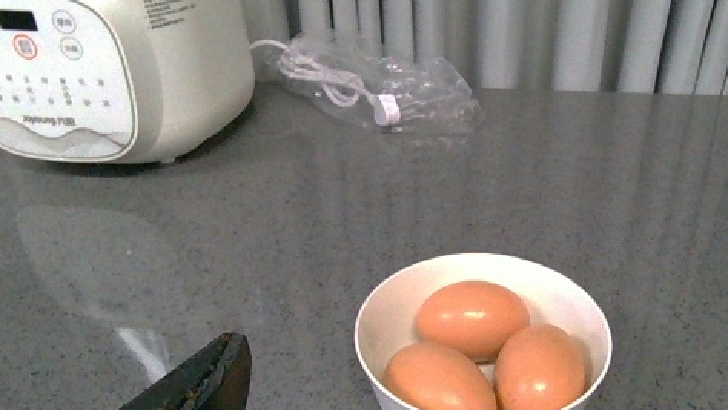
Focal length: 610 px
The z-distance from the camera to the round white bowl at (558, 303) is 316 mm.
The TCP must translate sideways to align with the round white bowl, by 53 mm right.
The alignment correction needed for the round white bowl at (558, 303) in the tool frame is 53 mm right and 126 mm down.
